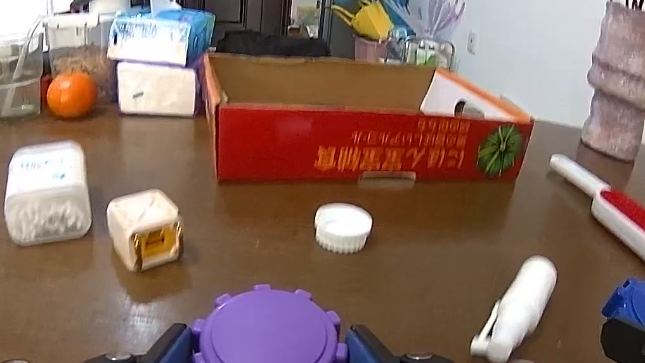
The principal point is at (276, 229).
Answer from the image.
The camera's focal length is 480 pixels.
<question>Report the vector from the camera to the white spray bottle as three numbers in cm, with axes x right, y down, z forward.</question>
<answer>(14.9, 5.2, 25.2)</answer>
